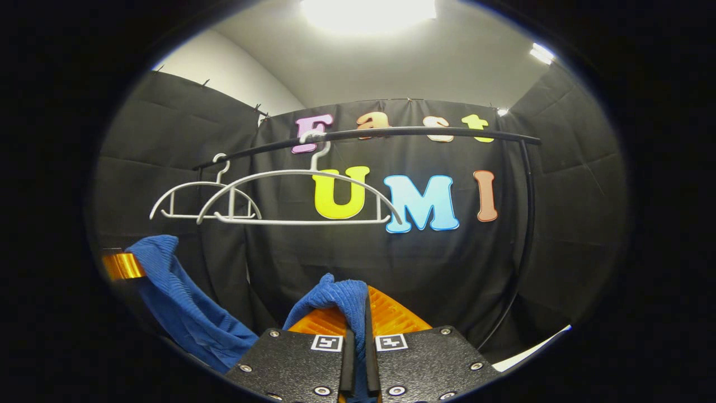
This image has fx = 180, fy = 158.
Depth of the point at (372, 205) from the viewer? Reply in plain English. In camera coordinates, the point at (372, 205) has a depth of 867 mm.
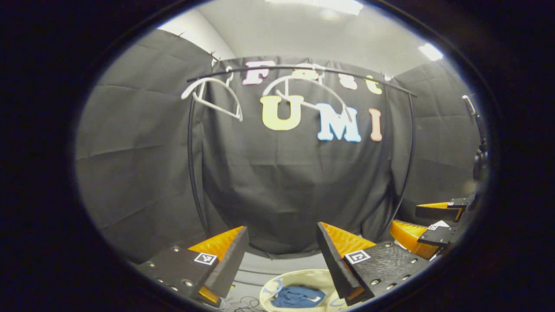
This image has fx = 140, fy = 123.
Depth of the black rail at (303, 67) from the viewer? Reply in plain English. In camera coordinates, the black rail at (303, 67) has a depth of 350 mm.
